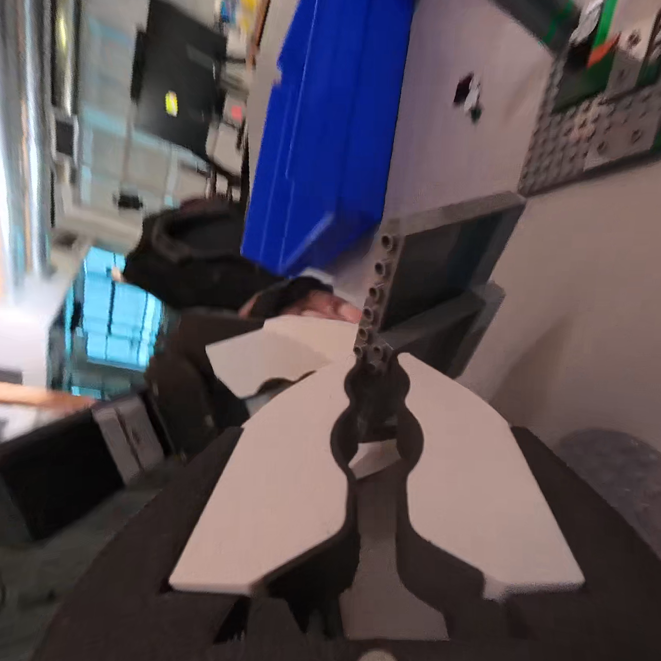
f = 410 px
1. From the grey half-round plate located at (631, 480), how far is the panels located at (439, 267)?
11 centimetres
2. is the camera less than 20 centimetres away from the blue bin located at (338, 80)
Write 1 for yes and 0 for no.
0
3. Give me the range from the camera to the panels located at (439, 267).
13 centimetres
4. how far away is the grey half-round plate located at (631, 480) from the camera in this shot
14 centimetres
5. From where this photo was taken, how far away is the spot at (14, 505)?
16 centimetres
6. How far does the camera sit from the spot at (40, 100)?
526 centimetres
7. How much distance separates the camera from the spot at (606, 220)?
18 centimetres
